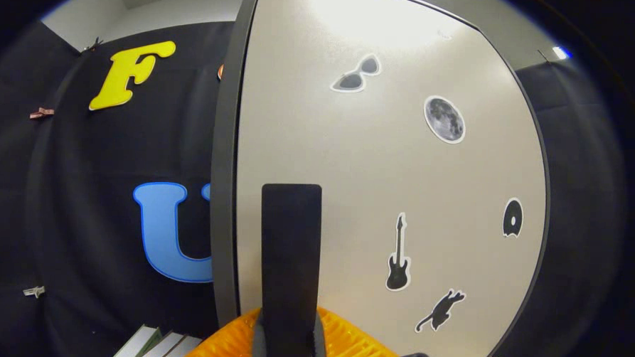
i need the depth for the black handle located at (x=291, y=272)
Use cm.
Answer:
10.3 cm.
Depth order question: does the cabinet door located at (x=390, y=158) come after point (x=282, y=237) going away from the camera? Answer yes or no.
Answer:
Yes.
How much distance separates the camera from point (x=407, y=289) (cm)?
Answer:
15.3 cm.
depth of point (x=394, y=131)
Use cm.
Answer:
16.6 cm.
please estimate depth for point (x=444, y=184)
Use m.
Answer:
0.167 m.
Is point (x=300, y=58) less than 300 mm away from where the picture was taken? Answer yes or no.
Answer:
Yes.
